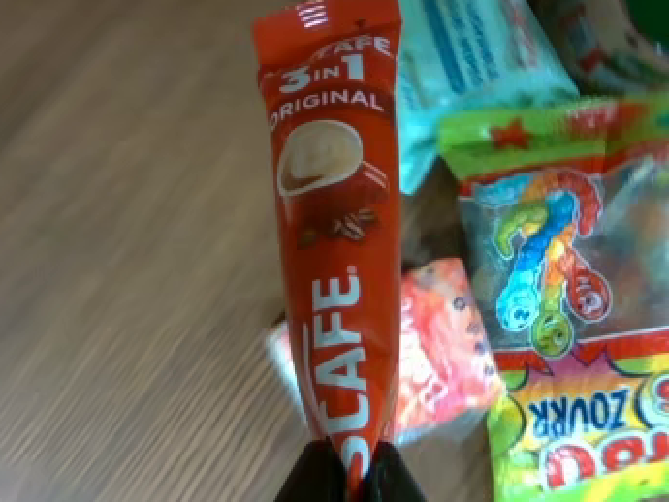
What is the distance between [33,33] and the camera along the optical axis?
23.9 cm

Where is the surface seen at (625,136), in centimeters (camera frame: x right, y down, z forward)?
(11.6, -4.6, 24.6)

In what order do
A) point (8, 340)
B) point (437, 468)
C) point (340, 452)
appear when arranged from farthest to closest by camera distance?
point (437, 468), point (8, 340), point (340, 452)

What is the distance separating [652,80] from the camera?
0.227 m

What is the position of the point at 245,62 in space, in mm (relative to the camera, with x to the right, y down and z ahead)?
(-36, -76, 255)

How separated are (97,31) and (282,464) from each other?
18.3 centimetres

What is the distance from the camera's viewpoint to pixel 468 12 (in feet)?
0.764

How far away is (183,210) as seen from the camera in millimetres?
246

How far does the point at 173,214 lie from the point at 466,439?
150 millimetres

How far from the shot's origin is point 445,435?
260mm

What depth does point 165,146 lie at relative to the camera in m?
0.246

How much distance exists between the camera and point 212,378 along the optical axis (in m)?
0.245

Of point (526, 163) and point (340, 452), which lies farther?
point (526, 163)

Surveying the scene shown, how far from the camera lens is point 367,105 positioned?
99mm

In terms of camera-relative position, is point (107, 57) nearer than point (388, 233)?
No

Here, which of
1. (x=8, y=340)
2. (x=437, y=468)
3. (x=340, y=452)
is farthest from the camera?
(x=437, y=468)

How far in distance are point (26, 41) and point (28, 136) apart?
36mm

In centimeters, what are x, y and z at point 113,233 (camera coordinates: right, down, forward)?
(-8.4, -0.7, 24.1)

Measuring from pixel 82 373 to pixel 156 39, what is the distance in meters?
0.131

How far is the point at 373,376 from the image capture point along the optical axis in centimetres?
8.6

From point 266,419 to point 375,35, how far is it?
18.0 cm

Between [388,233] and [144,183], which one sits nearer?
[388,233]

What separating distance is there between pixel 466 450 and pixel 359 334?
0.640ft
